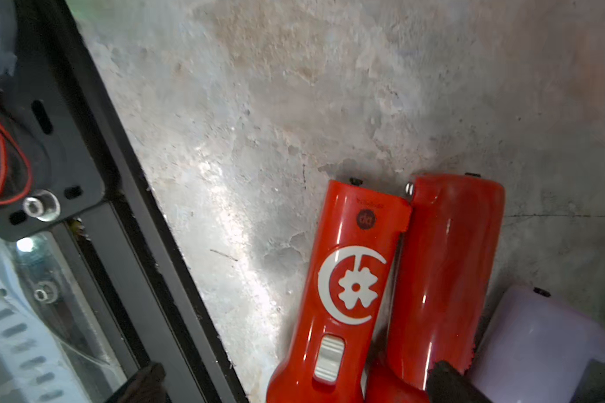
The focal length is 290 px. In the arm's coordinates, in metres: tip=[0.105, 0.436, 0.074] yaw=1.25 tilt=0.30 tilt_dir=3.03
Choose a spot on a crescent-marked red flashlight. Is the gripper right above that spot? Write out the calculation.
Crescent-marked red flashlight: at (338, 314)
Spot straight below the gripper: (296, 310)
Gap right in the picture ≈ 0.018 m
Gap up in the picture ≈ 0.003 m
Picture right, in the arm's axes = (cos(yaw), sin(yaw)) = (cos(1.25), sin(1.25)) = (0.315, 0.949)
Picture up, in the arm's axes = (-sin(yaw), cos(yaw)) = (-0.949, 0.315)
Move = gap right × picture right + gap up × picture up = 0.018 × (0.315, 0.949) + 0.003 × (-0.949, 0.315) = (0.003, 0.018) m
New position = tip + move = (0.105, 0.436) + (0.003, 0.018) = (0.108, 0.454) m
Length of the move = √(0.003² + 0.018²) = 0.018 m
Lined up (within 0.02 m)? 0.018 < 0.02, so yes
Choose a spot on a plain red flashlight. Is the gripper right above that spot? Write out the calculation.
Plain red flashlight: at (442, 279)
Spot straight below the gripper: (296, 310)
Gap right in the picture ≈ 0.060 m
Gap up in the picture ≈ 0.020 m
Picture right, in the arm's axes = (cos(yaw), sin(yaw)) = (cos(1.25), sin(1.25)) = (0.315, 0.949)
Picture up, in the arm's axes = (-sin(yaw), cos(yaw)) = (-0.949, 0.315)
Move = gap right × picture right + gap up × picture up = 0.060 × (0.315, 0.949) + 0.020 × (-0.949, 0.315) = (0.000, 0.063) m
New position = tip + move = (0.105, 0.436) + (0.000, 0.063) = (0.105, 0.499) m
Length of the move = √(0.000² + 0.063²) = 0.063 m
Lined up (within 0.02 m)? 0.063 ≥ 0.02, so no
